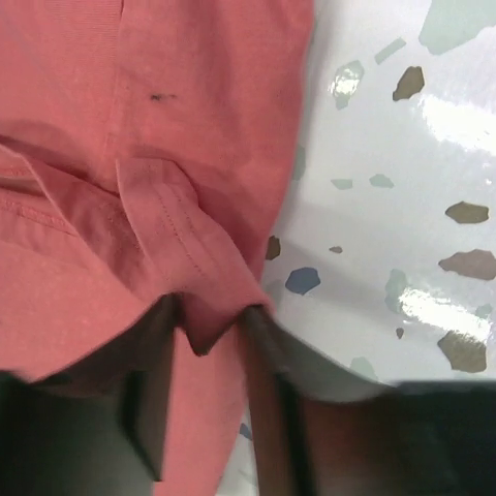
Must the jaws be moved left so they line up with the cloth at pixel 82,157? Yep
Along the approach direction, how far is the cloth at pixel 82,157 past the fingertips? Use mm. 69 millimetres
